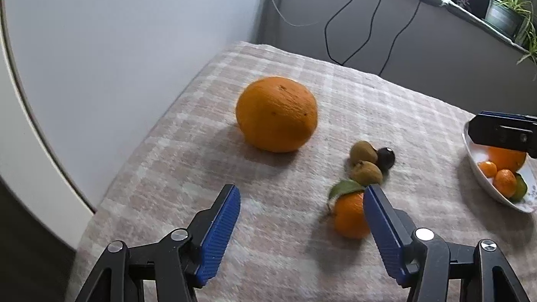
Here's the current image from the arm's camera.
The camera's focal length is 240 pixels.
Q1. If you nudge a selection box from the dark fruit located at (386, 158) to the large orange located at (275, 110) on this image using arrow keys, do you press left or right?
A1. Left.

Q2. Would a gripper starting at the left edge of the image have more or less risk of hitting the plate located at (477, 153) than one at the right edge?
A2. Less.

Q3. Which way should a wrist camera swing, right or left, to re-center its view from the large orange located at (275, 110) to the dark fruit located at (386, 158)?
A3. Right.

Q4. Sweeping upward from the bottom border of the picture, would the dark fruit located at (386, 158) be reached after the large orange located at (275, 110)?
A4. No.

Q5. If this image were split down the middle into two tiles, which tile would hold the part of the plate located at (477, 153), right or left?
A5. Right.

